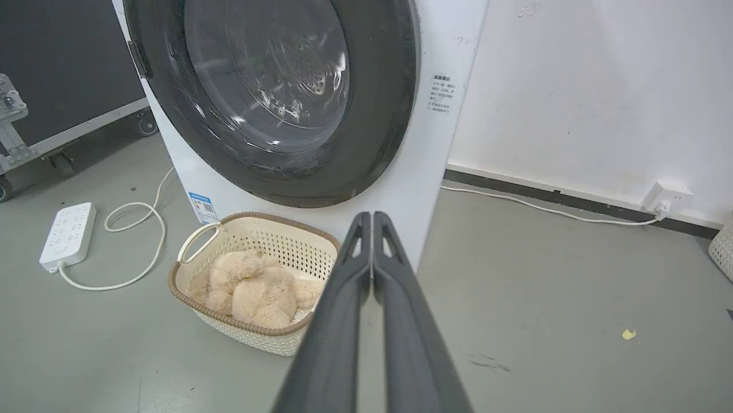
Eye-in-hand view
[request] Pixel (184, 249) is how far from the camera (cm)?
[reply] 54.5 centimeters
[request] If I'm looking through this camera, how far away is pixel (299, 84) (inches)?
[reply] 19.1 inches
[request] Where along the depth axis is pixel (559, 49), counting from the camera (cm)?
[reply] 71.6 centimeters
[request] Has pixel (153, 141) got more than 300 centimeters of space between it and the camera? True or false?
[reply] False
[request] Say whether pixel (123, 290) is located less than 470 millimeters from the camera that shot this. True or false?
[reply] False
